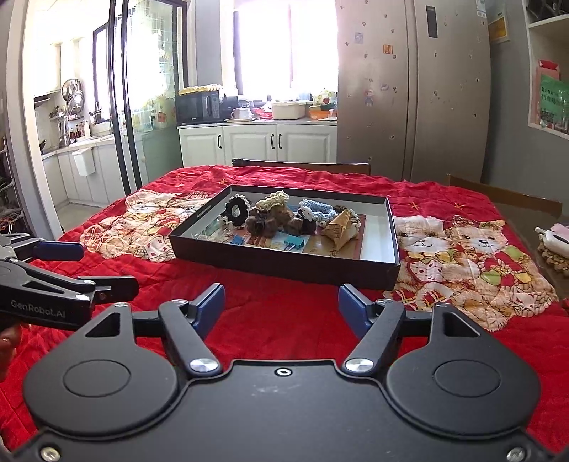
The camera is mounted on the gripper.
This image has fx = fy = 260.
Operator: How far from the camera would you say the spot at pixel <349, 37> is?
a) 33.4 centimeters b) 112.8 centimeters c) 61.3 centimeters d) 207.4 centimeters
Robot: b) 112.8 centimeters
Operator: Please report the distance between the lens and the spot at pixel <372, 221>.
a) 159.7 centimeters b) 301.6 centimeters c) 84.6 centimeters d) 44.8 centimeters
Robot: d) 44.8 centimeters
Operator: Not the pixel distance, the real one: how far is the spot at pixel <404, 17> from the spot at pixel <348, 144>?
a) 46.7 centimeters b) 147.9 centimeters c) 83.1 centimeters
Robot: c) 83.1 centimeters
